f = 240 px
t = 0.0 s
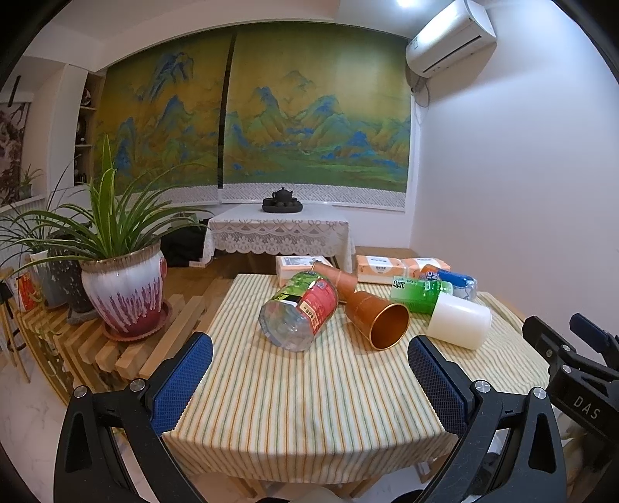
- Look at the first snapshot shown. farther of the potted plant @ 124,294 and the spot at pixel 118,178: the spot at pixel 118,178
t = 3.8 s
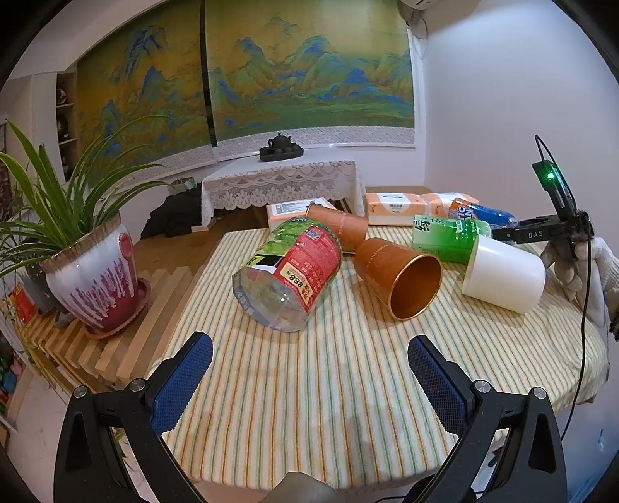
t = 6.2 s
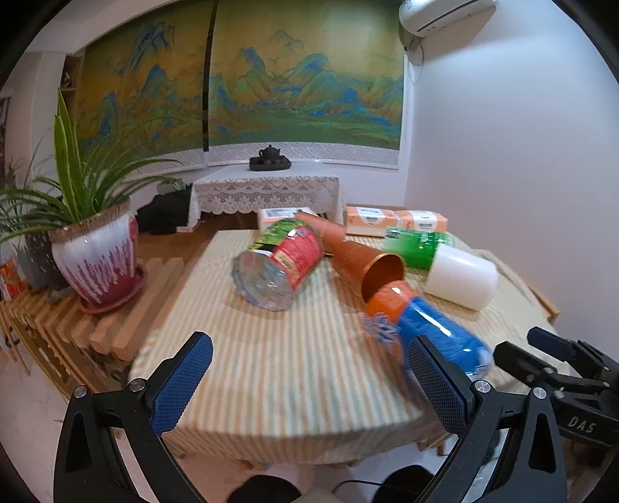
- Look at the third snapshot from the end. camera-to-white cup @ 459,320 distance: 29 centimeters
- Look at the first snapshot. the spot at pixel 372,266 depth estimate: 51 centimeters
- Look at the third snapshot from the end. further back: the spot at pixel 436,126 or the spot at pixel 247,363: the spot at pixel 436,126
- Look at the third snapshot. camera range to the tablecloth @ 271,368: 21 centimeters
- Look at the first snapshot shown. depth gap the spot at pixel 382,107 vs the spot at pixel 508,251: 69 centimeters
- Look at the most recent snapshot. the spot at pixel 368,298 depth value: 30 centimeters
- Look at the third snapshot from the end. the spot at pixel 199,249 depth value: 129 centimeters
